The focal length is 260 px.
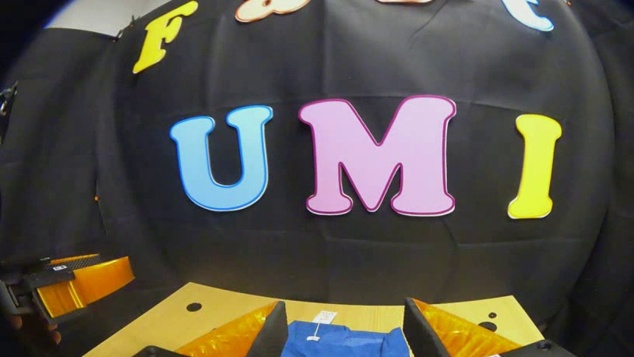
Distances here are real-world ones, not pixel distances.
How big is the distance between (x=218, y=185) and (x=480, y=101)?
73.6cm

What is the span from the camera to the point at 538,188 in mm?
464

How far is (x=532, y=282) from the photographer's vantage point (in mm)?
496

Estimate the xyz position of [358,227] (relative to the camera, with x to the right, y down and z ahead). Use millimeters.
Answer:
(104, 140, 609)

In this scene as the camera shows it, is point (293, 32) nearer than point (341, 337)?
No

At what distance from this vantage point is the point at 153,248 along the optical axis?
2.584 feet

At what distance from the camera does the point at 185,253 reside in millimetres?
765

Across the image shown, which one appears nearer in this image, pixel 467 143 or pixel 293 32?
pixel 467 143

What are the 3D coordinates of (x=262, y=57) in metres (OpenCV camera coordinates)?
(-0.155, -0.382, 0.604)

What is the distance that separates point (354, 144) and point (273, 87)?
0.899 ft

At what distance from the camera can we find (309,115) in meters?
0.593

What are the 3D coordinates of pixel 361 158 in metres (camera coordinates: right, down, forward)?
(0.103, -0.054, 0.574)

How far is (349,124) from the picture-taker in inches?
22.42

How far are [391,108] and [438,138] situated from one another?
134 mm

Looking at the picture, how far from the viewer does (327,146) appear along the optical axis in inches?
23.33

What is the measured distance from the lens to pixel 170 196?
2.385ft

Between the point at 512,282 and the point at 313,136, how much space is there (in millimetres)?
755

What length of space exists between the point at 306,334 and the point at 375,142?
1.836 ft

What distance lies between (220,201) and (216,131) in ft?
0.750

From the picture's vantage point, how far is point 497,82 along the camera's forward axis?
18.13 inches
